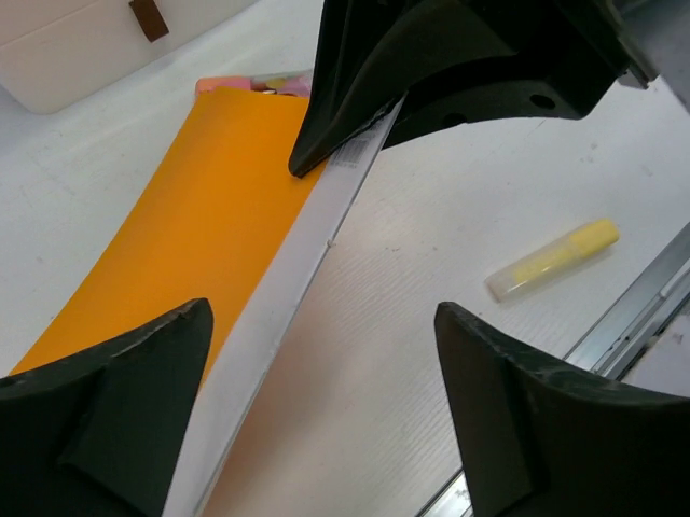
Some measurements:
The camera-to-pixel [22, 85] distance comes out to 35 centimetres.
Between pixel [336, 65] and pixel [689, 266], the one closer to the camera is pixel [336, 65].
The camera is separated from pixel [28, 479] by 7 centimetres.
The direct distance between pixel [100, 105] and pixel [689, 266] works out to 55 centimetres.
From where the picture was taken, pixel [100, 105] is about 40 centimetres away.
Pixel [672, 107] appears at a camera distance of 42 centimetres.
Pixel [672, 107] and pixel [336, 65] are 42 centimetres apart.
